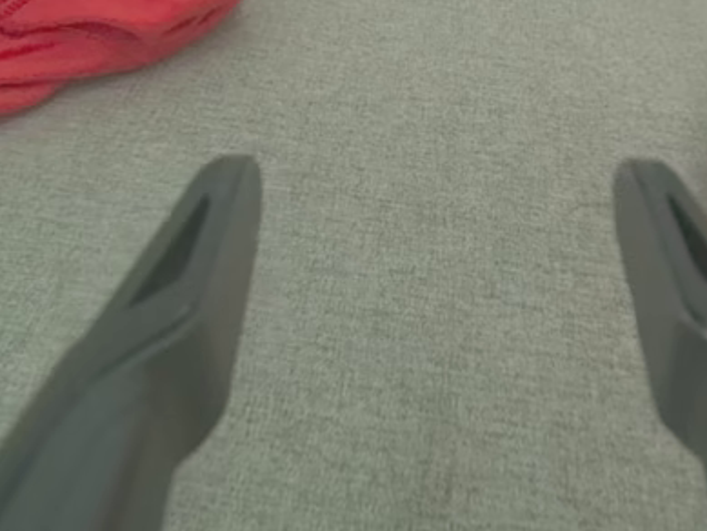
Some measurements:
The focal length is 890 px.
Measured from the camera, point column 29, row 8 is 0.256 meters away.
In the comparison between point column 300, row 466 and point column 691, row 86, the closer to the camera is point column 300, row 466.
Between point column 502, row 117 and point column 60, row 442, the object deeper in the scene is point column 502, row 117.
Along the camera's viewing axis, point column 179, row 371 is 0.085 meters out.
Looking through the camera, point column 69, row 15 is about 0.253 meters away.
